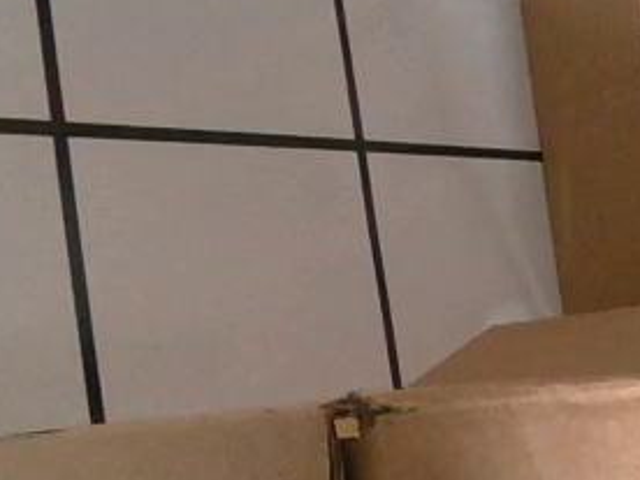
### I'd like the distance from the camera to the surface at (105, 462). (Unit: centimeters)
12 centimeters

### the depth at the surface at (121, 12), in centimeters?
25 centimeters

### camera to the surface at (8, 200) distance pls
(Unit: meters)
0.22 meters

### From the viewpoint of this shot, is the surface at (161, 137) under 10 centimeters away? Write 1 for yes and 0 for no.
0

